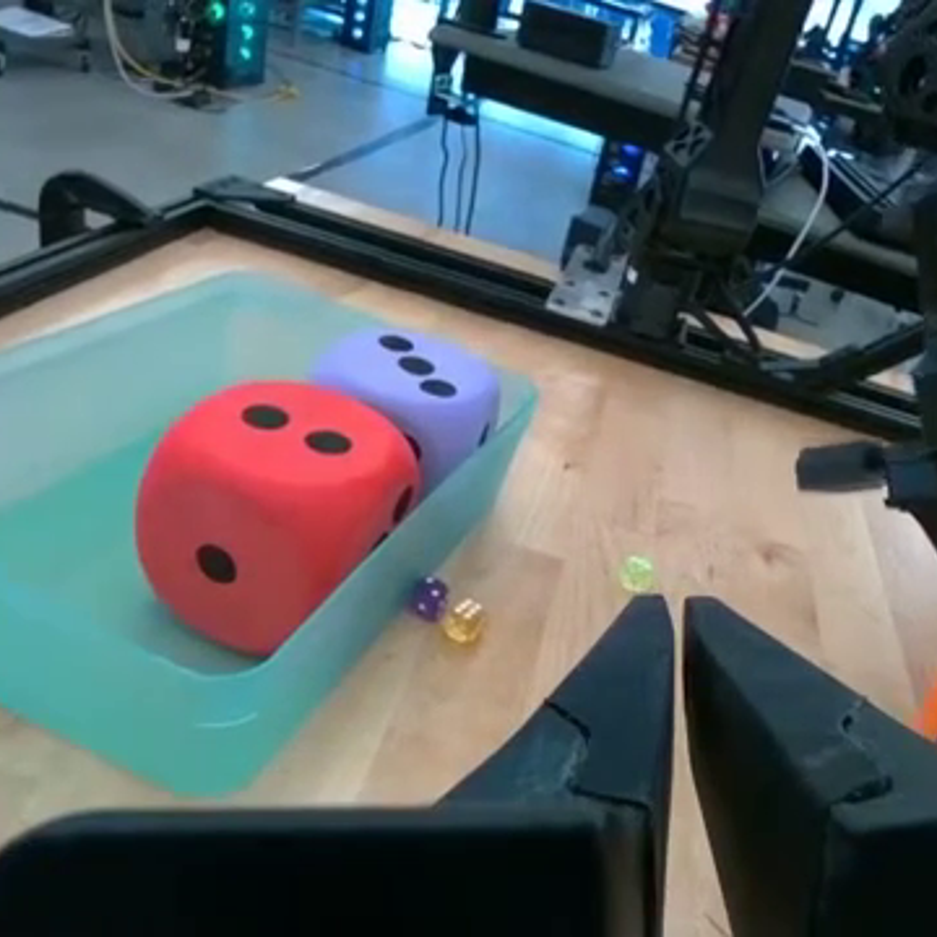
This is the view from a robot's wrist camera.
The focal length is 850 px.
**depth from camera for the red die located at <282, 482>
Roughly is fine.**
29 centimeters

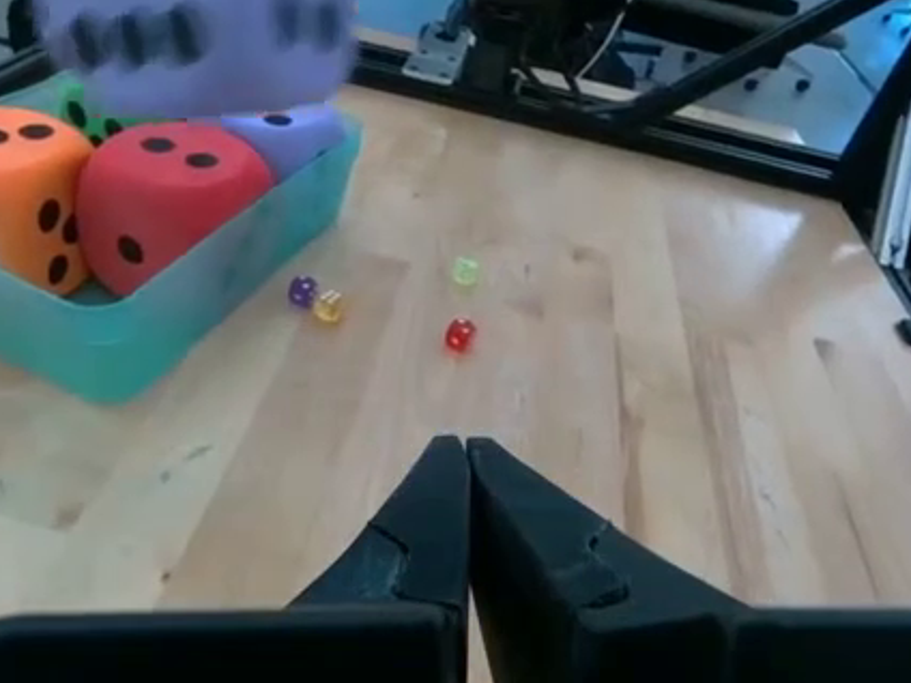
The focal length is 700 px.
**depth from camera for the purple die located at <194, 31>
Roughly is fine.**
25 centimeters

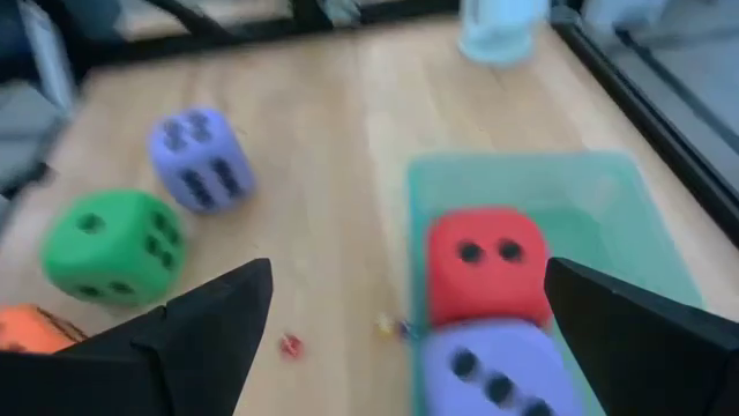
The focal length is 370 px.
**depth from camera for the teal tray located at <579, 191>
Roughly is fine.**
35 centimeters

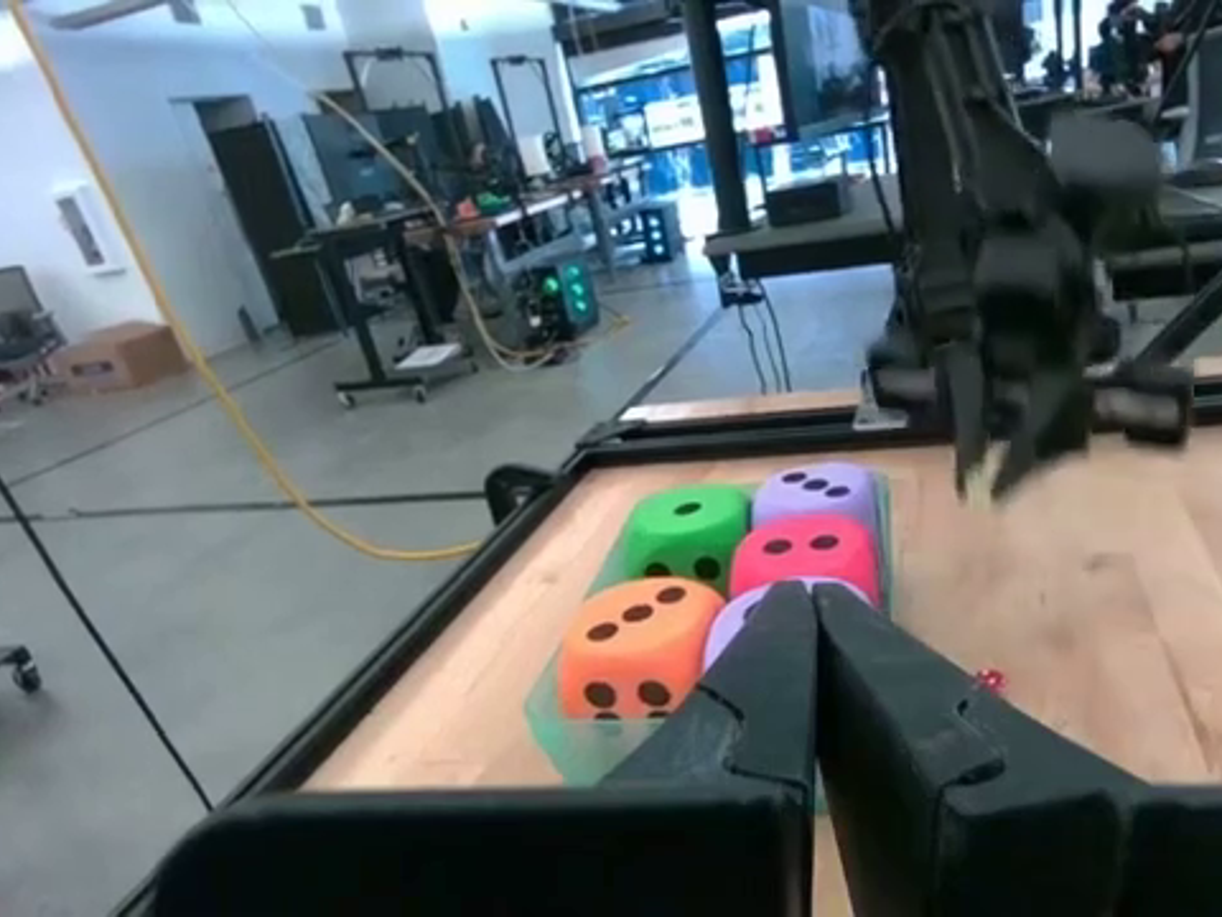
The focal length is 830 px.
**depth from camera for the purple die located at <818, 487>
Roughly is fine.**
55 centimeters

